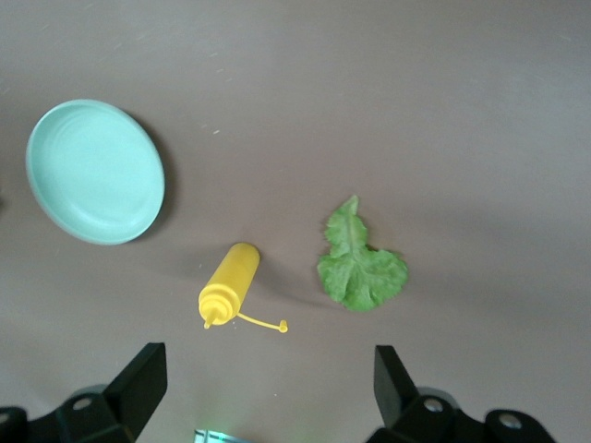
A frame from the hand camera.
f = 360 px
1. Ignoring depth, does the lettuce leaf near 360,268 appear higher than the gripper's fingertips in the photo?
Yes.
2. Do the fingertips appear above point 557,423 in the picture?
Yes.
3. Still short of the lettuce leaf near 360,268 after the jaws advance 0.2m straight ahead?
yes
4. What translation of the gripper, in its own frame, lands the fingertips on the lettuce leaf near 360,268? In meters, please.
Move 0.102m right, 0.042m down and 0.334m forward.
